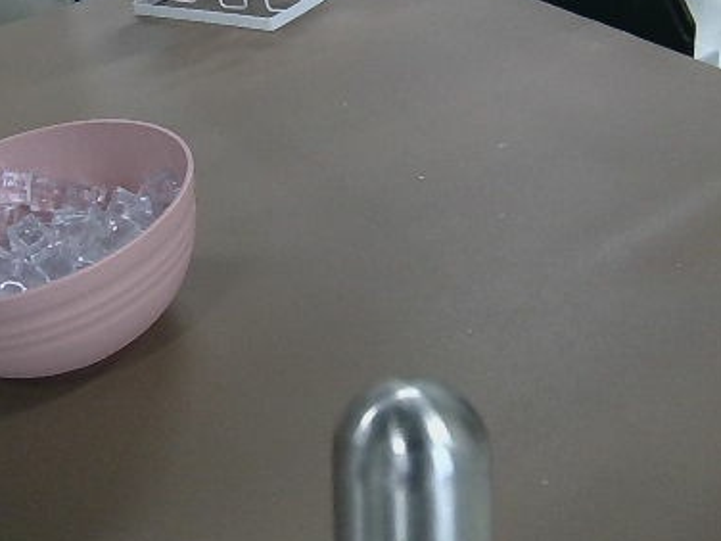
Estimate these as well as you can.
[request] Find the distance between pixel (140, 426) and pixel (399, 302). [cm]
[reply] 16.8 cm
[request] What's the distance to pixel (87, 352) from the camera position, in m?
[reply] 0.490 m
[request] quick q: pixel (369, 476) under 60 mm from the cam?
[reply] no
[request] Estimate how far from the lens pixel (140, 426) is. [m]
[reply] 0.489 m
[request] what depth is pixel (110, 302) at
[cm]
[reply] 47.0 cm
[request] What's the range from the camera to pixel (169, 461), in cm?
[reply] 46.6 cm
